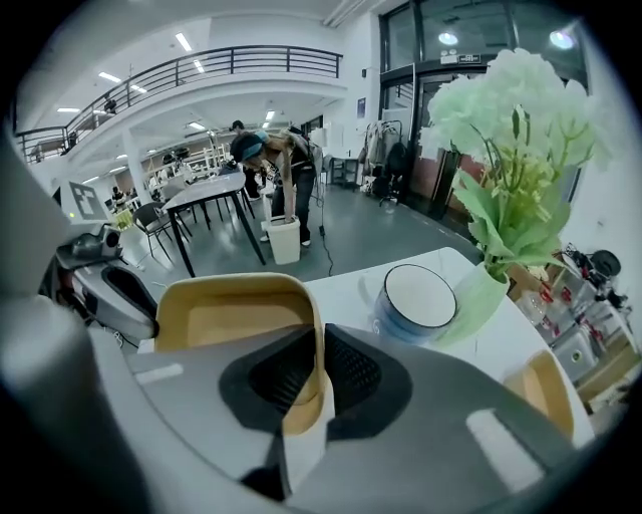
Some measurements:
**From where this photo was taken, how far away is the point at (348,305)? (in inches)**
Estimated at 8.7 in.

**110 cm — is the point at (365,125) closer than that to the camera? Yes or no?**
no

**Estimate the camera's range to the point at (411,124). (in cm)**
Approximately 201.0 cm.

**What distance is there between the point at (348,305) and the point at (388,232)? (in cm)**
About 194.2 cm.

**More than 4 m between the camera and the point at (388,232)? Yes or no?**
no

